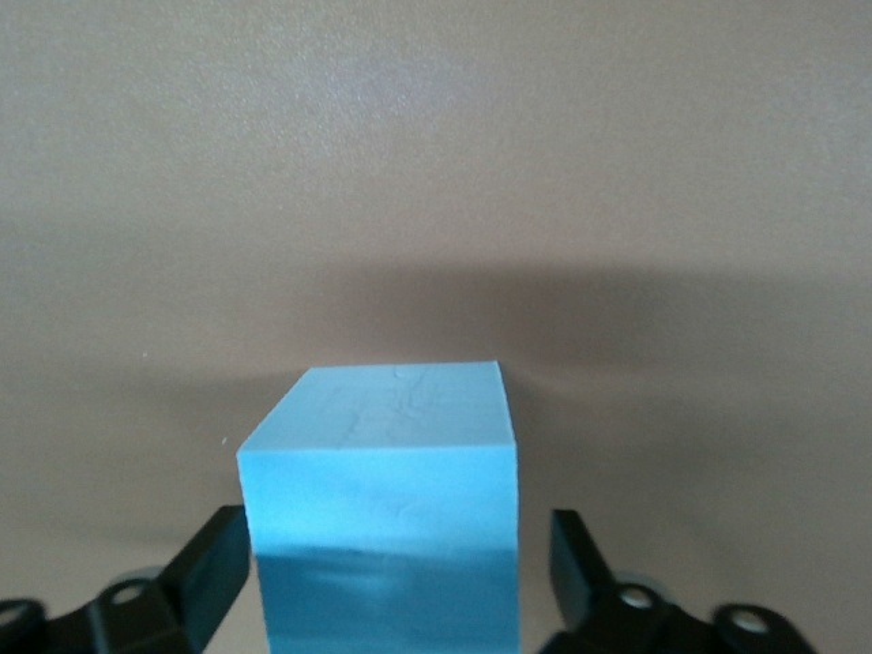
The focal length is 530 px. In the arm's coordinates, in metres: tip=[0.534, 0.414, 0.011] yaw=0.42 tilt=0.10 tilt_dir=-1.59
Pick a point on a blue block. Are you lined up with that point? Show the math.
Blue block: at (379, 470)
Where the gripper would land: (404, 521)
Gap right in the picture ≈ 0.000 m
Gap up in the picture ≈ 0.040 m
Picture right, in the arm's axes = (cos(yaw), sin(yaw)) = (cos(0.42), sin(0.42)) = (0.913, 0.408)
Picture up, in the arm's axes = (-sin(yaw), cos(yaw)) = (-0.408, 0.913)
Move = gap right × picture right + gap up × picture up = 0.000 × (0.913, 0.408) + 0.040 × (-0.408, 0.913) = (-0.016, 0.037) m
Goal = tip + move = (0.534, 0.414) + (-0.016, 0.037) = (0.518, 0.451) m
Length of the move = √((-0.016)² + 0.037²) = 0.040 m
Lined up (within 0.02 m)? 0.040 ≥ 0.02, so no
